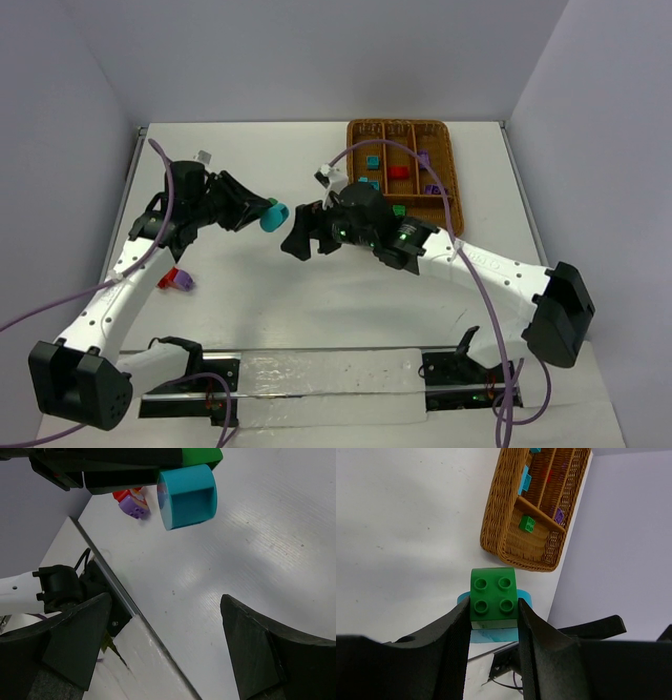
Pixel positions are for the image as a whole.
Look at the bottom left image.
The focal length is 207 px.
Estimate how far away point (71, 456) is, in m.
0.118
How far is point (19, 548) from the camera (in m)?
0.599
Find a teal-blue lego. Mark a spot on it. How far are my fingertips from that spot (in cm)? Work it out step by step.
Where the fingertips would meet: at (164, 598), depth: about 14.9 cm
Teal-blue lego: at (189, 496), depth: about 13.4 cm
Forward = object depth - fingertip depth = 13.4 - 14.9 = -1.5 cm
Right of the fingertips: about 1.6 cm
Down from the fingertips: about -6.8 cm
Distance = sqrt(forward^2 + right^2 + down^2) = sqrt((-1.5)^2 + 1.6^2 + (-6.8)^2) = 7.1 cm
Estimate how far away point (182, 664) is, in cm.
36.6
